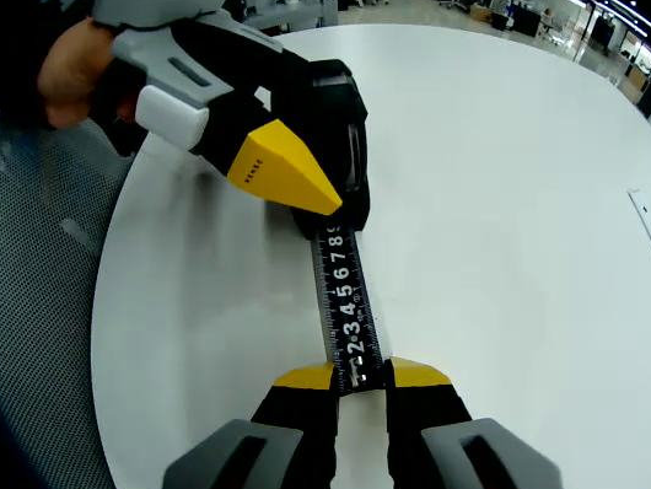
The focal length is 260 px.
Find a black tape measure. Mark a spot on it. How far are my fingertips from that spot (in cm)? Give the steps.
Where the fingertips would meet: at (361, 358), depth ≈ 12.5 cm
Black tape measure: at (344, 305), depth ≈ 12.1 cm
Forward = object depth - fingertip depth = 12.1 - 12.5 = -0.4 cm
Right of the fingertips ≈ -0.8 cm
Down from the fingertips ≈ -3.1 cm
Total distance = √(forward² + right² + down²) = √((-0.4)² + (-0.8)² + (-3.1)²) = 3.2 cm
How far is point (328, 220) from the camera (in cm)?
14.3
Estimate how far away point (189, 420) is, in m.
0.106
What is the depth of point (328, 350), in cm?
11.6
